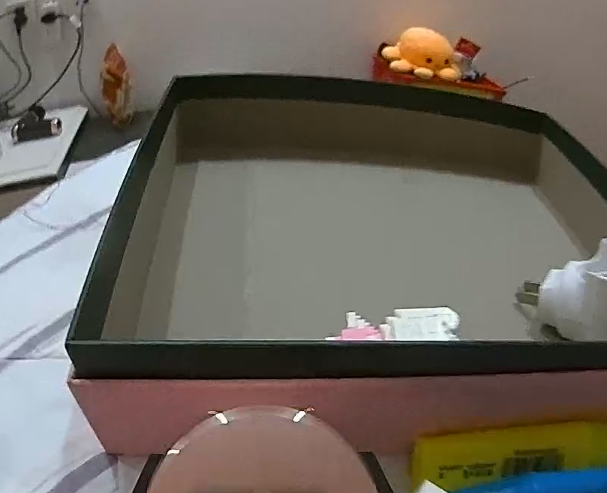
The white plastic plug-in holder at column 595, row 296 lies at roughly 16.9 cm from the camera.
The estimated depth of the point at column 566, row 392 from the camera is 13.9 cm.
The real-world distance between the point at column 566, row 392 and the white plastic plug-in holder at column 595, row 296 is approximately 5.3 cm.
